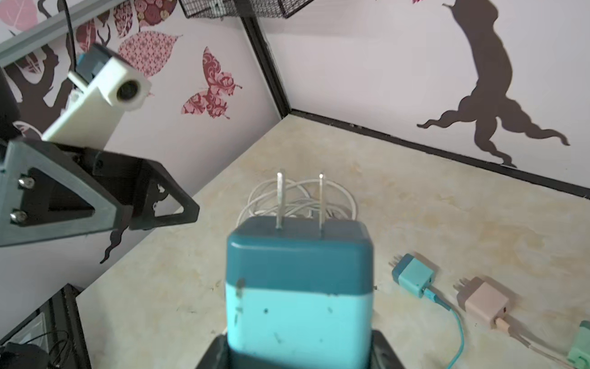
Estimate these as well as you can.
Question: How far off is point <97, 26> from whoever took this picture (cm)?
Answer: approximately 64 centimetres

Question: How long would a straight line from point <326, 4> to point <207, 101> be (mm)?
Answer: approximately 396 millimetres

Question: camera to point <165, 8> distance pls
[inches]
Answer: approximately 28 inches

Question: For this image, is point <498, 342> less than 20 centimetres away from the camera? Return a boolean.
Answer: false

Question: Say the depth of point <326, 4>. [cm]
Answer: approximately 64 centimetres

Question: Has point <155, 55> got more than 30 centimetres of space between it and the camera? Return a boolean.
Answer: true

